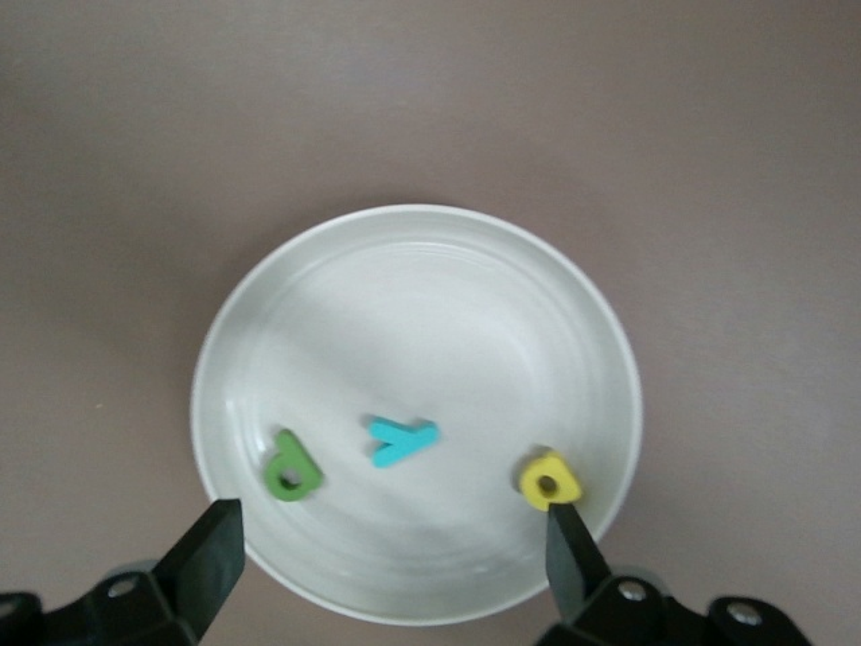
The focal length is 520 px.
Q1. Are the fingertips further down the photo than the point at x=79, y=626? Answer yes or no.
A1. No.

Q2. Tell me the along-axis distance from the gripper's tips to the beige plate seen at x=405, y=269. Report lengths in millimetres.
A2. 79 millimetres from the fingertips.

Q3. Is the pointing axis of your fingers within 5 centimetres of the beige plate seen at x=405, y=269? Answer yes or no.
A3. No

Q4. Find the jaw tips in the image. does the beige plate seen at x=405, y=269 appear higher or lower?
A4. In the image, the beige plate seen at x=405, y=269 appears higher than the jaw tips.

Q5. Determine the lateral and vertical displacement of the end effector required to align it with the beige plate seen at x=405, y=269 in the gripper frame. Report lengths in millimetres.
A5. It's 1 millimetre to the left and 76 millimetres up.

